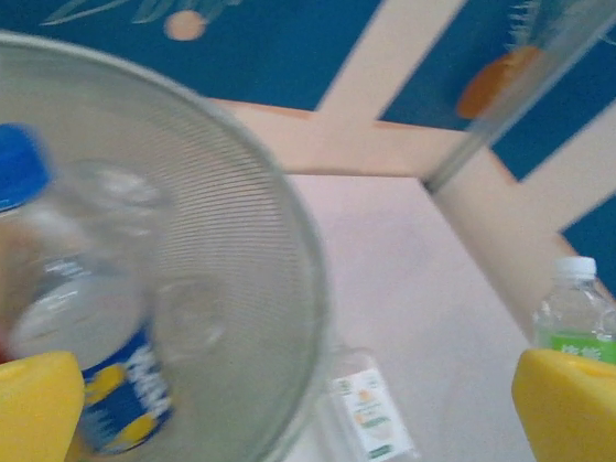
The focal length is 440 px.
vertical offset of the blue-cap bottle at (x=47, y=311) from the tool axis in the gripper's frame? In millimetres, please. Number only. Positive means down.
33

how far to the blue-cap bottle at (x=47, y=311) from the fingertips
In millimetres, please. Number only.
117

